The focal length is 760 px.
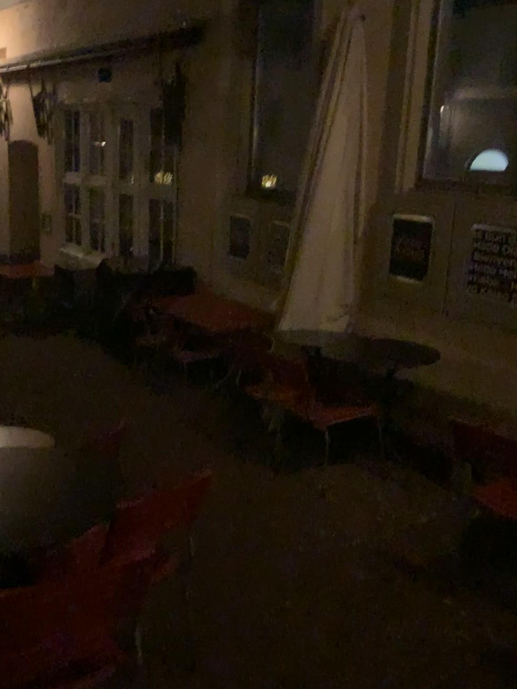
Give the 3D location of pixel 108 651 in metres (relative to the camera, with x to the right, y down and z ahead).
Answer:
(-0.39, 0.79, 2.01)

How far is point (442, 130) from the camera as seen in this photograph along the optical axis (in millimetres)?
4901

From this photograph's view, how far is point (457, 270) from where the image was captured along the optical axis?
15.2 ft

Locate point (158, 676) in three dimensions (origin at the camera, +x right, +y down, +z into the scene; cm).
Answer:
(-34, 114, 267)

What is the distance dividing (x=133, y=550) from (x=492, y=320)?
3.07 meters

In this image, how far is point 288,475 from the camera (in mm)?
4511

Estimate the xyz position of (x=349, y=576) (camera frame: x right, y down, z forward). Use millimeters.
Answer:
(396, 1009, 3382)

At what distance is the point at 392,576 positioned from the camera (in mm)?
3375

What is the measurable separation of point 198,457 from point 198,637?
1838mm

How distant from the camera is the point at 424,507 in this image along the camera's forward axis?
4.06 meters

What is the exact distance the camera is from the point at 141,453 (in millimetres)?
4722

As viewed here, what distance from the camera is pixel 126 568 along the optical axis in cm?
191

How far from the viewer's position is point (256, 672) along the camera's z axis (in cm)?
271

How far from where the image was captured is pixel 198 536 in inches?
148
